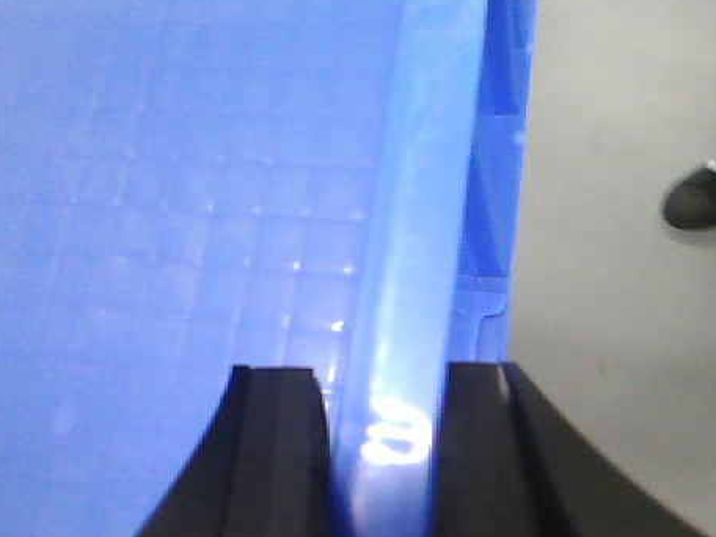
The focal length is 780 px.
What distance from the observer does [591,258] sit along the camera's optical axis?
128.1 centimetres

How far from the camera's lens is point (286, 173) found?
0.32m

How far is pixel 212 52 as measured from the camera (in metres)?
0.33

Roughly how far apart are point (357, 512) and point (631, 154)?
1312mm

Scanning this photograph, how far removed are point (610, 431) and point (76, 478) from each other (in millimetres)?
1033

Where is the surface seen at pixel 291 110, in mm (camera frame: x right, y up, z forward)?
(-28, 65, 312)

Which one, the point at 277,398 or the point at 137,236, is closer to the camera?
the point at 277,398

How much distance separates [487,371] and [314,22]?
25.1 centimetres

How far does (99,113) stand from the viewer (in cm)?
33.3

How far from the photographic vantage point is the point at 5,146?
13.26 inches

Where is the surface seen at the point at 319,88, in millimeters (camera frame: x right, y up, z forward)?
(-16, 74, 313)

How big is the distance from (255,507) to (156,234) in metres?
0.24

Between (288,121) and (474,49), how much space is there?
17.5 cm

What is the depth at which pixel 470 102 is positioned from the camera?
146mm

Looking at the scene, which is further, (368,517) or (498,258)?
(498,258)

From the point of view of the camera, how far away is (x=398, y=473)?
0.374 ft

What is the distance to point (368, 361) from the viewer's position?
12.1cm

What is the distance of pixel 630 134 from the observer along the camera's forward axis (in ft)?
4.53

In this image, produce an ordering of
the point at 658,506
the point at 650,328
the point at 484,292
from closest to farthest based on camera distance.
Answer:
the point at 658,506 < the point at 484,292 < the point at 650,328

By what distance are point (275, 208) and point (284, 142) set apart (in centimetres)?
2.9

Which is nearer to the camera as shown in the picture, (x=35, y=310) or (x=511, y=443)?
(x=511, y=443)

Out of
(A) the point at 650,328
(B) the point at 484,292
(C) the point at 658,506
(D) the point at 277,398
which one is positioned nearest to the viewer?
(C) the point at 658,506

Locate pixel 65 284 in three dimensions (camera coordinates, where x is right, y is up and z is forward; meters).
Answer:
(-0.121, -0.006, 0.323)
